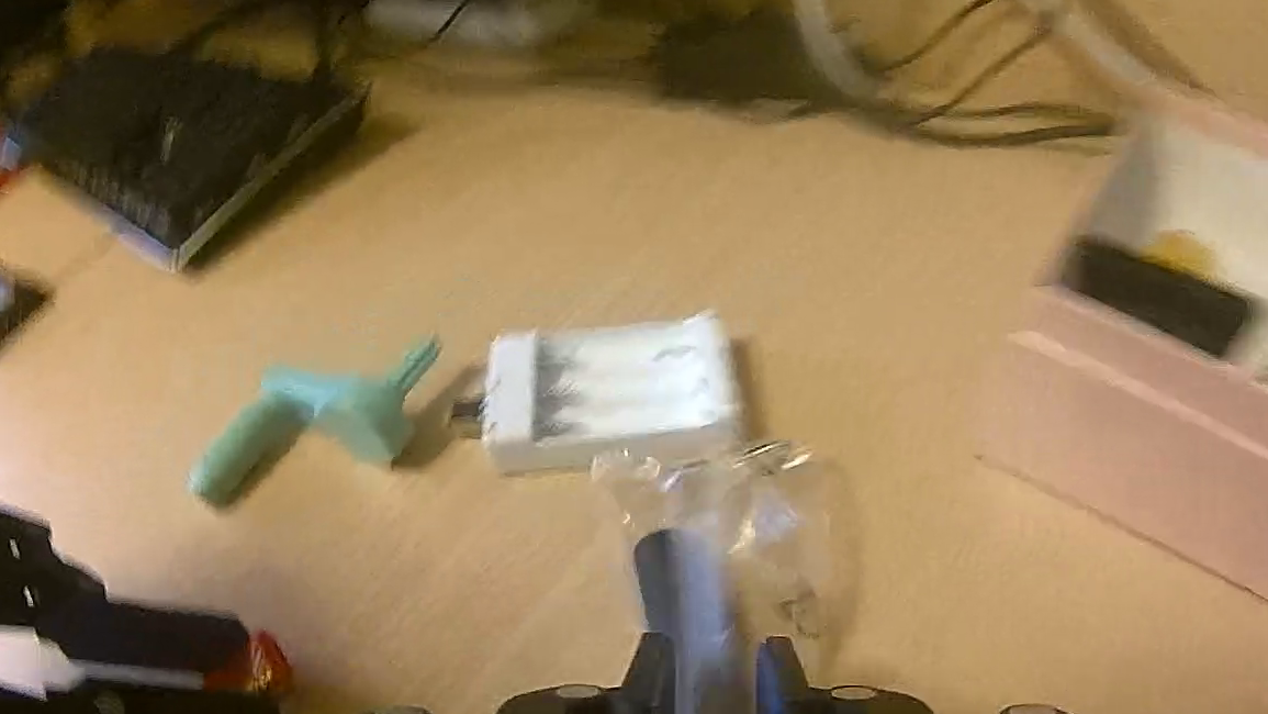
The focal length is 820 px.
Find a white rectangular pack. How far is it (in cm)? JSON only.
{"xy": [618, 393], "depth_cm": 25.4}
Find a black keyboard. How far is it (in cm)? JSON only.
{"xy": [184, 157], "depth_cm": 35.3}
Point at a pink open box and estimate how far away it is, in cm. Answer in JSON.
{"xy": [1249, 488], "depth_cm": 18.8}
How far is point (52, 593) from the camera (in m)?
0.154
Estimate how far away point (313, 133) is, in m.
0.364
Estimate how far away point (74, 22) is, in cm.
64.8
